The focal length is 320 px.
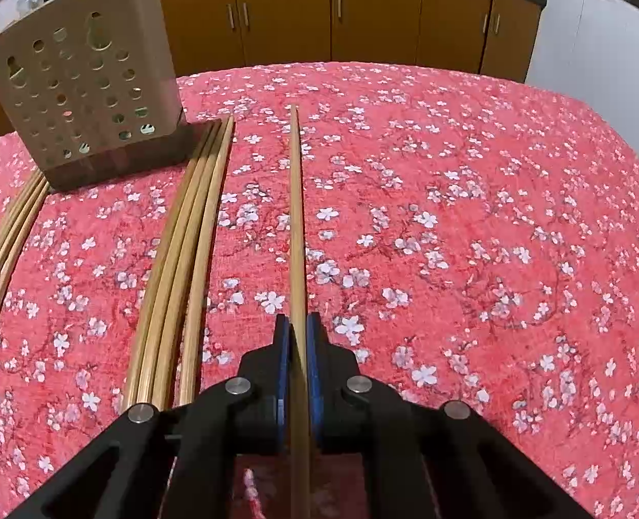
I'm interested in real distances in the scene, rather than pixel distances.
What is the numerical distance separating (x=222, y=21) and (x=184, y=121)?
1.15 metres

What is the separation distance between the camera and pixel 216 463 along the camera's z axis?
0.05 m

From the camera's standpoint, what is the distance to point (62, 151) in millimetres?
165

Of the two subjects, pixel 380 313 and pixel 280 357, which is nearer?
pixel 280 357

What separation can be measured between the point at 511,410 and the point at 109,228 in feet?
0.78

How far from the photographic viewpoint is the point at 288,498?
9.2cm

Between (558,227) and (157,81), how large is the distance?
28.0cm

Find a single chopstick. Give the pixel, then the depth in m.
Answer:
(295, 220), 0.165 m

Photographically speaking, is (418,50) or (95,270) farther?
(418,50)

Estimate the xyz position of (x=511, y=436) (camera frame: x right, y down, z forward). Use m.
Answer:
(0.083, 0.076, 0.101)

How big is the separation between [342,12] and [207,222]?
1317 mm

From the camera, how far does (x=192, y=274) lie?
5.67 inches

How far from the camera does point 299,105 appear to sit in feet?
0.82

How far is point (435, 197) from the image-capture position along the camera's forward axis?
180mm

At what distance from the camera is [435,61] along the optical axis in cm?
123.6

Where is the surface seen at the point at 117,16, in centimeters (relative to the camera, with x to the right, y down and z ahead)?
(-10.9, -13.4, 10.7)

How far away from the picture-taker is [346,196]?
0.18 metres

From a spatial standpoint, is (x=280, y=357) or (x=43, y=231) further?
(x=43, y=231)

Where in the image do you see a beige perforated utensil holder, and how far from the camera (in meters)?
(85, 92), 0.138 meters
